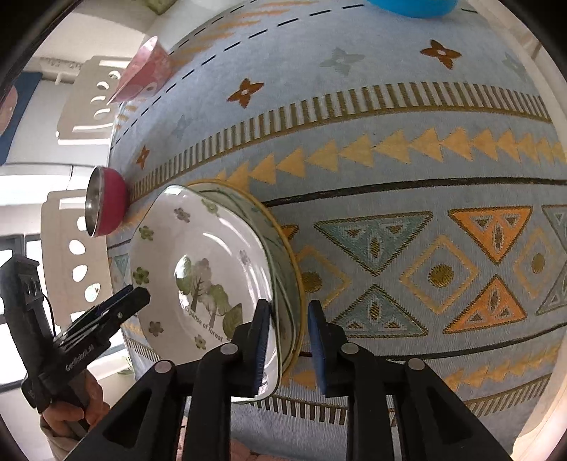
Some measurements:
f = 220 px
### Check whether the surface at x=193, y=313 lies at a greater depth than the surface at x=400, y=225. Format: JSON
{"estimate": true}

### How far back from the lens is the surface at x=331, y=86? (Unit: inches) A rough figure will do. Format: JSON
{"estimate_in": 6}

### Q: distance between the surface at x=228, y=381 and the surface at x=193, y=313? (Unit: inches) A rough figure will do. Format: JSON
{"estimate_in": 6}

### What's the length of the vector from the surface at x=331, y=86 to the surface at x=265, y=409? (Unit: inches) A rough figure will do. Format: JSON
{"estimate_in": 13}

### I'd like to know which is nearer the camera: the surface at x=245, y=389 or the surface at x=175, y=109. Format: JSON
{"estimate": "surface at x=245, y=389"}

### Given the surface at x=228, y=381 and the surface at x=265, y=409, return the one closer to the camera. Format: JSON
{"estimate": "surface at x=228, y=381"}

